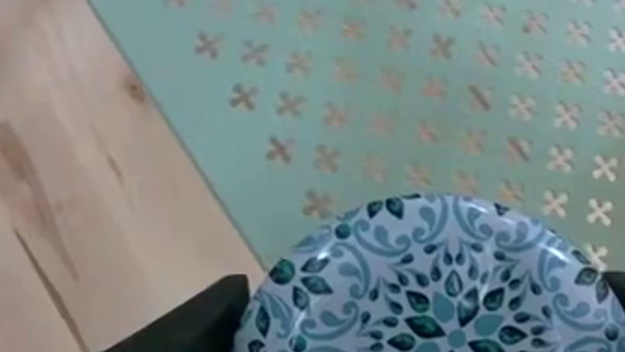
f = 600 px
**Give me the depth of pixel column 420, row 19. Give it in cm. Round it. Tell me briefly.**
It's about 15 cm away.

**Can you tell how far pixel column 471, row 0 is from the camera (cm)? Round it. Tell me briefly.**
The camera is 15 cm from pixel column 471, row 0.

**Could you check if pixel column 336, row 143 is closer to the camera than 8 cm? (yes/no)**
No.

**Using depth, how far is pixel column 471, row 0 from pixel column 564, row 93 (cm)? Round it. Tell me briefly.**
Just about 3 cm.

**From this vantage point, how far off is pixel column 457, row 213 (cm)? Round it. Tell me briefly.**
About 8 cm.

